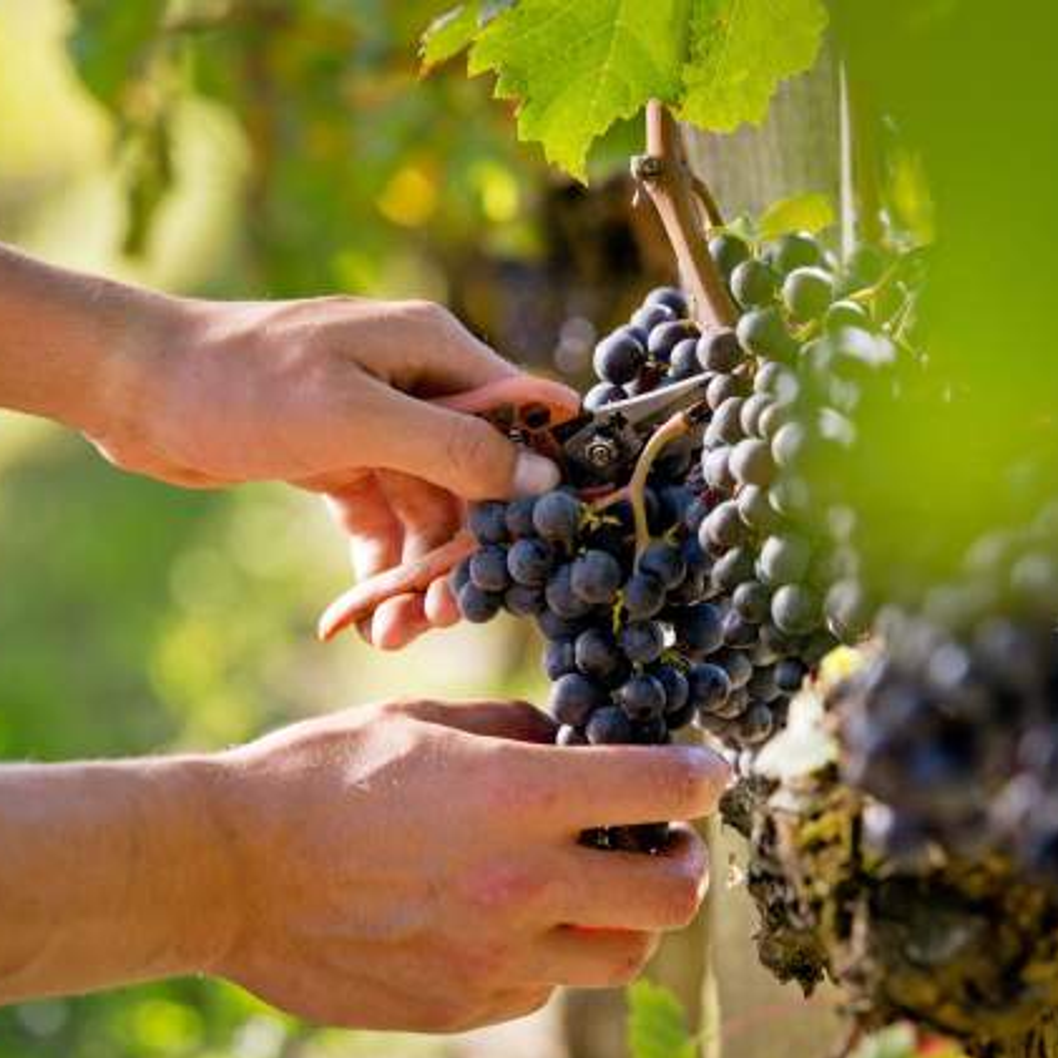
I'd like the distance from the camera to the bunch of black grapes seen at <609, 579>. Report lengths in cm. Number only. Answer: 88.8
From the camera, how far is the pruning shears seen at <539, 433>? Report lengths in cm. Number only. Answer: 95.9
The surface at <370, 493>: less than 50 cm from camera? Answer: No.
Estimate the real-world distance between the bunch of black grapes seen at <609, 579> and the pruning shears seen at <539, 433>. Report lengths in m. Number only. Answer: 0.087
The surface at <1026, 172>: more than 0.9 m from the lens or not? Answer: No.
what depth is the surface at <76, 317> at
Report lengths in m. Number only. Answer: 1.074
